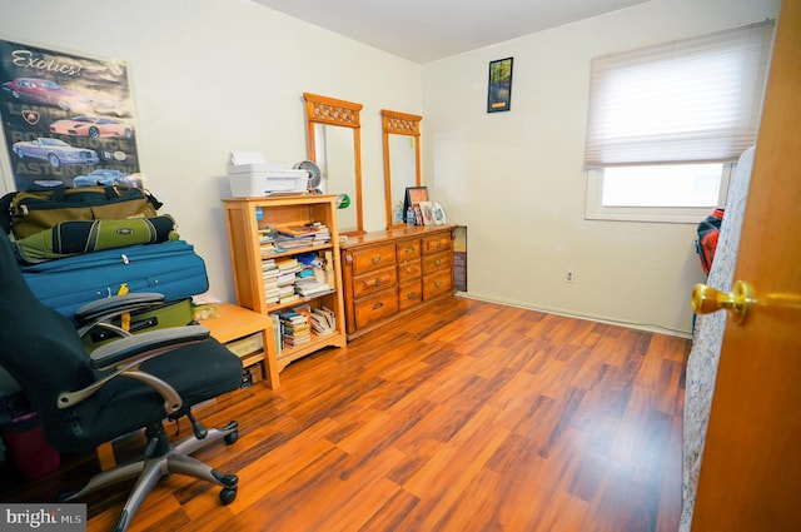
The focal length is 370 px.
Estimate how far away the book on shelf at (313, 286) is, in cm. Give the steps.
Opposite edges: (296, 292), (329, 285)
Real size ≈ 23.1 cm
Apparent size = √((329 − 296)² + (292 − 285)²) = 34 px
Depth = focal length × real size / apparent size = 370 × 23.1 / 34 = 251.4 cm
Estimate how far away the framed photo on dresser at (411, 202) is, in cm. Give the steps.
Opposite edges: (418, 186), (414, 223)
Real size ≈ 39.1 cm
Apparent size = √((418 − 414)² + (223 − 186)²) = 37 px
Depth = focal length × real size / apparent size = 370 × 39.1 / 37 = 391.0 cm
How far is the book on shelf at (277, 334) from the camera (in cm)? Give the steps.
Opposite edges: (273, 313), (281, 355)
Real size ≈ 27.9 cm
Apparent size = √((281 − 273)² + (355 − 313)²) = 43 px
Depth = focal length × real size / apparent size = 370 × 27.9 / 43 = 240.1 cm
